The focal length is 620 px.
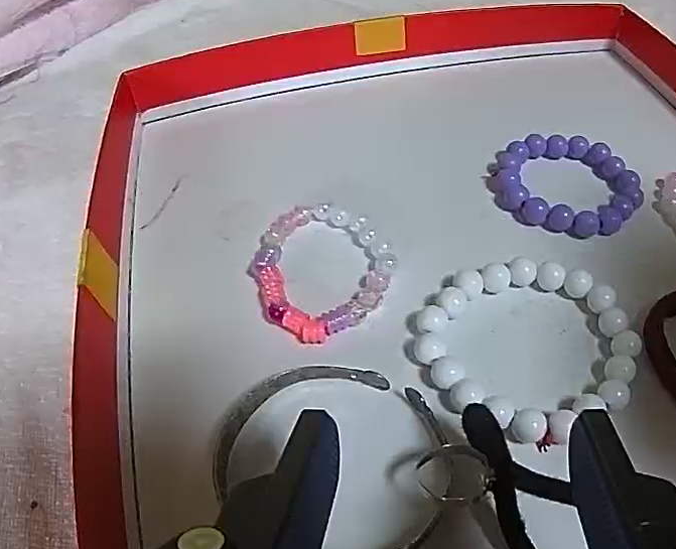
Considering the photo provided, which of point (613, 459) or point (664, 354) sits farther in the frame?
point (664, 354)

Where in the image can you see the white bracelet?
[517, 347]

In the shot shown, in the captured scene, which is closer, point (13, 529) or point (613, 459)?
point (613, 459)

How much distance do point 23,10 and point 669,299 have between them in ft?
1.448

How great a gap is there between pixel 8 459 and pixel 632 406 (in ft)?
0.639

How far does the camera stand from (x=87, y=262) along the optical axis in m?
0.184

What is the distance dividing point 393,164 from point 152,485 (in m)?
0.148

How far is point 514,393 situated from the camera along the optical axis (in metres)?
0.167

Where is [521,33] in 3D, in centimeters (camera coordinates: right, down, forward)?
(9.1, -12.4, 29.0)

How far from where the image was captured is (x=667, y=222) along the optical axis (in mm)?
209

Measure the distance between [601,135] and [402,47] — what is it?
0.105 meters

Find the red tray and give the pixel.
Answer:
[103, 221]

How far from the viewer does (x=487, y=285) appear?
193 millimetres

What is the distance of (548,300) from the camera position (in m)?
0.190

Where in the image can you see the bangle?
[228,432]

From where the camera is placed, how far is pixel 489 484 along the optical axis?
0.490 ft

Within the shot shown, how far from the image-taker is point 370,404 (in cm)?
17.0

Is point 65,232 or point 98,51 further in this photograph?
point 98,51

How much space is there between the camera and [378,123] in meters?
0.261

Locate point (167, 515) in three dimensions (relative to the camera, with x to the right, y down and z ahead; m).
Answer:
(-0.047, 0.063, 0.153)
